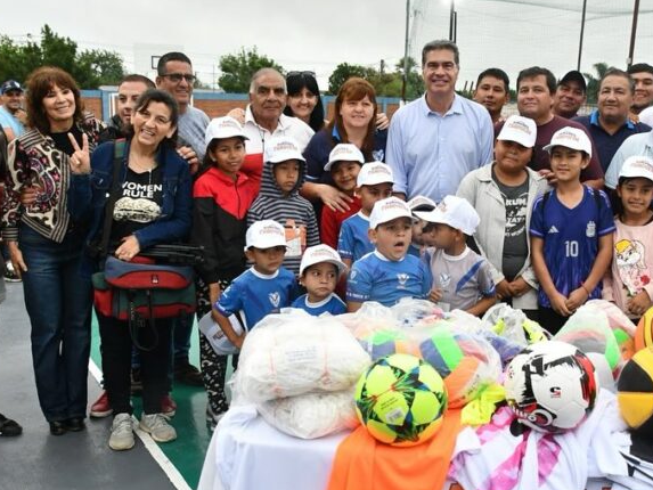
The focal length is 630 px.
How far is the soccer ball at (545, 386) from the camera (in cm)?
204.9
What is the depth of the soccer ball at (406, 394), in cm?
200.0
